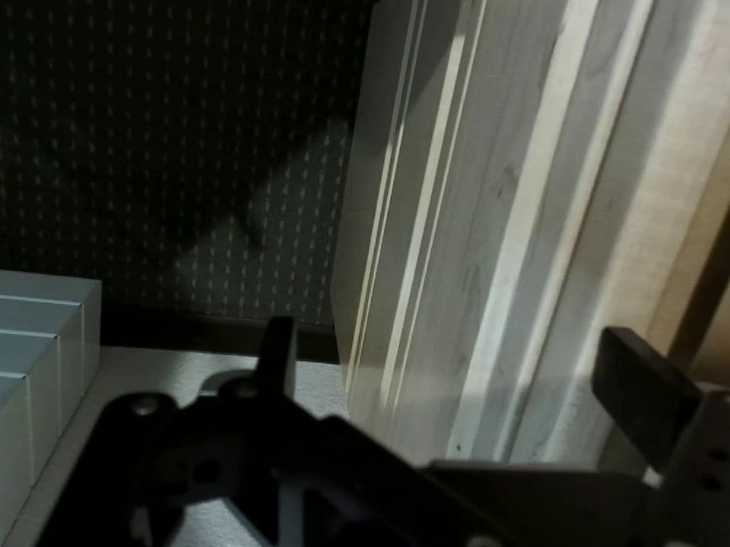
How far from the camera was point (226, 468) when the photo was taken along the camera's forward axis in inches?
4.50

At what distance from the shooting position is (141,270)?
2.846ft

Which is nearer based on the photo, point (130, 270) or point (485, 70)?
point (485, 70)

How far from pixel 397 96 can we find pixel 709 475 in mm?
438

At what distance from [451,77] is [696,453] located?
27.6 centimetres

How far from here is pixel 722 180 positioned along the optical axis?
0.149 m

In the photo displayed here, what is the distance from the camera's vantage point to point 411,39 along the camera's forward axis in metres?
0.447

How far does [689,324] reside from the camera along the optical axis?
0.160 metres

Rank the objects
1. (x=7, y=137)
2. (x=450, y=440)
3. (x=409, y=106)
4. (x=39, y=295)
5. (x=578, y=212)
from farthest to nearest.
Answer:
(x=7, y=137)
(x=39, y=295)
(x=409, y=106)
(x=450, y=440)
(x=578, y=212)

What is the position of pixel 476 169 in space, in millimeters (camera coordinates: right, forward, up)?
(52, 265, 49)

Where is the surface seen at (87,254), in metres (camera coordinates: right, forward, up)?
(-0.428, 0.849, 0.029)

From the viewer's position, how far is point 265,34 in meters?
0.761

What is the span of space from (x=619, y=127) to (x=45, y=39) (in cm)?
81.1

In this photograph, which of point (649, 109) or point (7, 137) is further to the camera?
point (7, 137)

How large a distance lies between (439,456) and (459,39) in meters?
0.229

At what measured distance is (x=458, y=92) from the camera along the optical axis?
0.310m

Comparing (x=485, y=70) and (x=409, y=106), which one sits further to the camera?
(x=409, y=106)

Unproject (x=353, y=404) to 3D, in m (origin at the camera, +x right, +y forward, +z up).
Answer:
(-0.010, 0.515, -0.121)

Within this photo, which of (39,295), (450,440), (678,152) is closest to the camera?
(678,152)

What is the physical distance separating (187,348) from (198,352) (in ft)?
0.063

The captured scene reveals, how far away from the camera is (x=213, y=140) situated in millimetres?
805

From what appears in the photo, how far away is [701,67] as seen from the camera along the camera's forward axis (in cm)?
13.6

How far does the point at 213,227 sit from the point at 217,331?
16.8 cm
